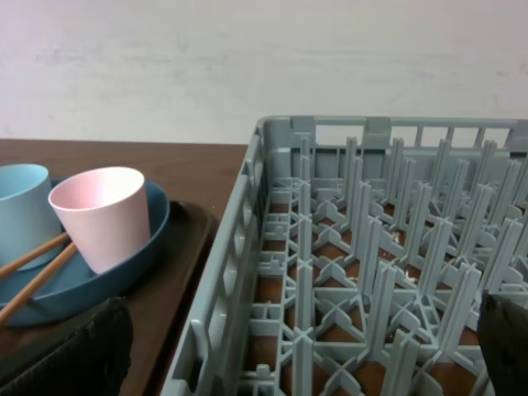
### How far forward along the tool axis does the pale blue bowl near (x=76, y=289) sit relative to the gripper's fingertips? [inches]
5.4 inches.

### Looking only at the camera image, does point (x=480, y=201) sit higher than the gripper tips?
Yes.

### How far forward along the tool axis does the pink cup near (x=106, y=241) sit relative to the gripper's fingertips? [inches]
7.3 inches.

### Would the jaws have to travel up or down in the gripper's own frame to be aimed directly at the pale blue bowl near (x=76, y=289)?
Down.

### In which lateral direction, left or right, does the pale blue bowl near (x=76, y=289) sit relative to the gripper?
Left.

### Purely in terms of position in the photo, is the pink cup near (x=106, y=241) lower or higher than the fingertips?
Higher.

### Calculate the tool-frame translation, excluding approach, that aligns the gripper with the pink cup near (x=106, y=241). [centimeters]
16.2 centimeters left, 8.8 centimeters down.

